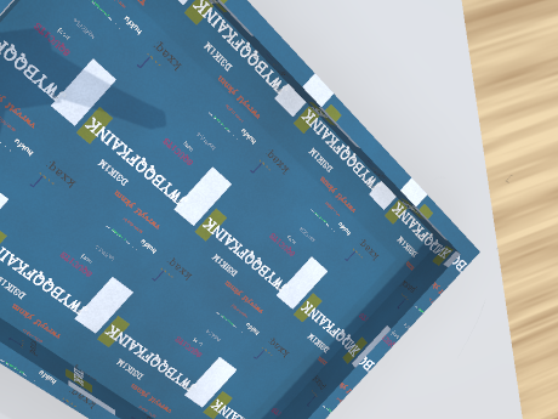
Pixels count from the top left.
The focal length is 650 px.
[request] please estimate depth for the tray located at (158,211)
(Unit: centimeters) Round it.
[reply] ~27 cm.
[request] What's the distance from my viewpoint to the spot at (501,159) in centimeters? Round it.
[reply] ~32 cm.
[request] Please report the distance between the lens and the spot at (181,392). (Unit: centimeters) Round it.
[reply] ~30 cm.
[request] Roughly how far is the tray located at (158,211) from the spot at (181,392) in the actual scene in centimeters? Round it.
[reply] ~9 cm.
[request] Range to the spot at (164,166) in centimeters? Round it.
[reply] ~27 cm.
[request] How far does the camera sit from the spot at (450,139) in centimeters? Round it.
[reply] ~31 cm.
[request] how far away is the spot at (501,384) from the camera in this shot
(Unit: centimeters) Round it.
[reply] ~35 cm.
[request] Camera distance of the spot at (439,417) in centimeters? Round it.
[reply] ~35 cm.
